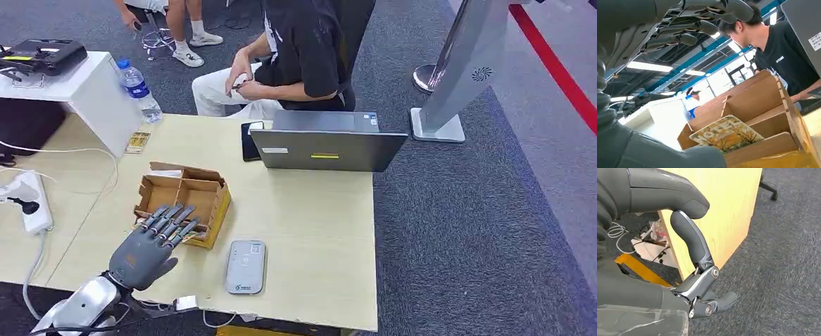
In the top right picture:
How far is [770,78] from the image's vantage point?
0.828 feet

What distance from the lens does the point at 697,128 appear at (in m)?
0.31

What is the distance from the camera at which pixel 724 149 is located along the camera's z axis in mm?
157

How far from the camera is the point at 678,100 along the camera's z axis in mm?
685

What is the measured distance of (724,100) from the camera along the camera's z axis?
29.2 centimetres

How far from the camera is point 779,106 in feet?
0.80

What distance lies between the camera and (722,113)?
0.818 feet

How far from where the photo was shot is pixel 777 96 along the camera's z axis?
0.25 metres
